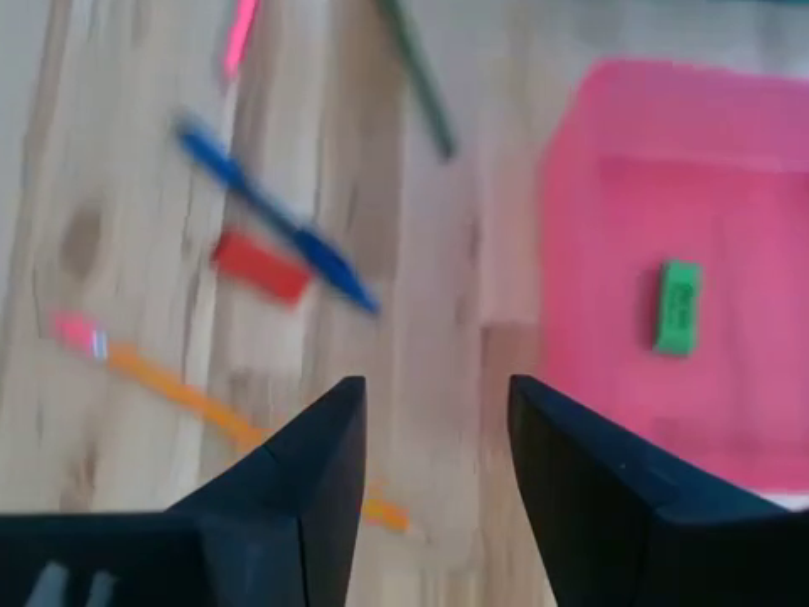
1. If the camera pans steadily, which direction, left or right, makes the red eraser near (245, 262) drop out of view soonest?
(1) left
(2) right
(2) right
2. Would pulling the green eraser near (680, 284) to the left bring it closer to the centre of the photo?
(1) yes
(2) no
(1) yes
3. If this image were mirrored top-to-bottom, would the green eraser near (680, 284) then be to the left or right of the red eraser near (245, 262)?
(1) right
(2) left
(1) right
